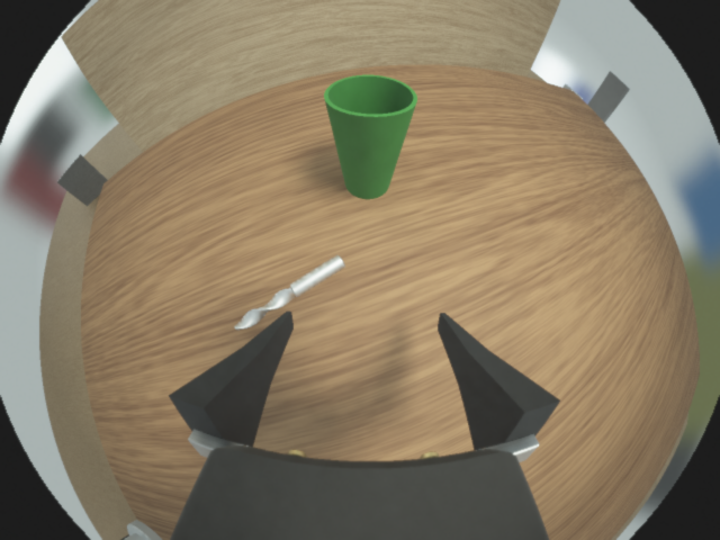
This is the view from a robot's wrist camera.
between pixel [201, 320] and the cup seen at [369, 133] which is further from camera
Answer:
pixel [201, 320]
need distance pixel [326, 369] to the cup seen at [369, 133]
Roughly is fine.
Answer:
18 centimetres
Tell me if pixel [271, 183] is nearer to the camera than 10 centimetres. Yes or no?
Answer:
no
